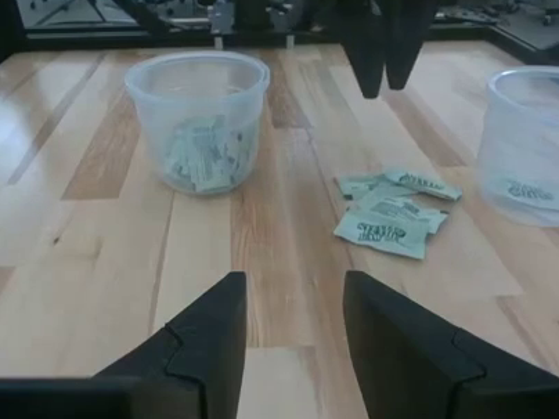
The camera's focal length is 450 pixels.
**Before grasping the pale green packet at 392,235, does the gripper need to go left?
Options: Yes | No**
No

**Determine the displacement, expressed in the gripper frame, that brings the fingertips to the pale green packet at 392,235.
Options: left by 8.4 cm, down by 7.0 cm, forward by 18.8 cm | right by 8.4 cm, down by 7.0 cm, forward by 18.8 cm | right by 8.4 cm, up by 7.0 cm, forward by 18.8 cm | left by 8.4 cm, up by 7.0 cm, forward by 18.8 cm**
right by 8.4 cm, down by 7.0 cm, forward by 18.8 cm

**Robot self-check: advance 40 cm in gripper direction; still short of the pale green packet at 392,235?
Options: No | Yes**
No

